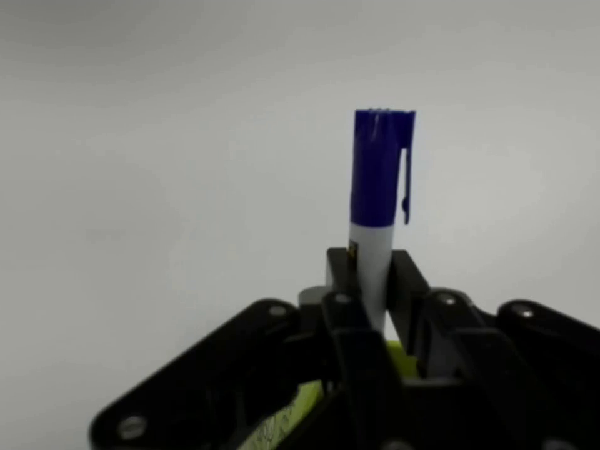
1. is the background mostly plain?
yes, it's plain
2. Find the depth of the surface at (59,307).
Depth: 24 cm.
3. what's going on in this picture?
a black robot gripper is holding a white marker with a dark blue cap in front of a plain pale grey surface.
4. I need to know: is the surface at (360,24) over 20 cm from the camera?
Yes.
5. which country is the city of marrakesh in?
morocco
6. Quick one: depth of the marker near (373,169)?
Maybe 15 cm.
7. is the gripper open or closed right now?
closed around something
